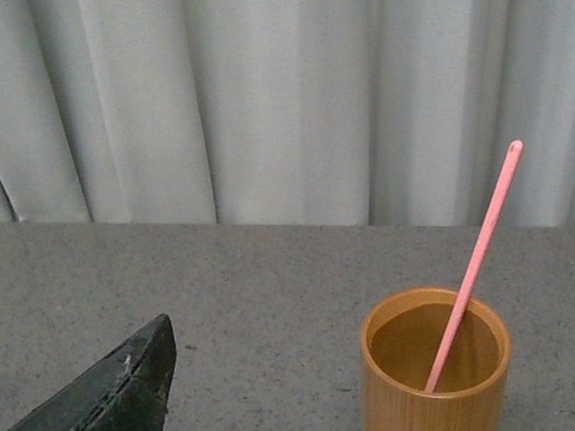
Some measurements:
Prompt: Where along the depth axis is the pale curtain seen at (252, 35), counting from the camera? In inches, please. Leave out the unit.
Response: 21.3

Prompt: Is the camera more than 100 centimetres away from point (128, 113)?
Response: no

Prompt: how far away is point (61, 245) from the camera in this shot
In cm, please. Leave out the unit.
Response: 64.0

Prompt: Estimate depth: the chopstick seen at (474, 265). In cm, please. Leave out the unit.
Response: 30.5

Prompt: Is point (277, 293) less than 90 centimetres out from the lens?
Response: yes

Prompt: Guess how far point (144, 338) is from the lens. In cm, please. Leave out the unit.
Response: 9.3

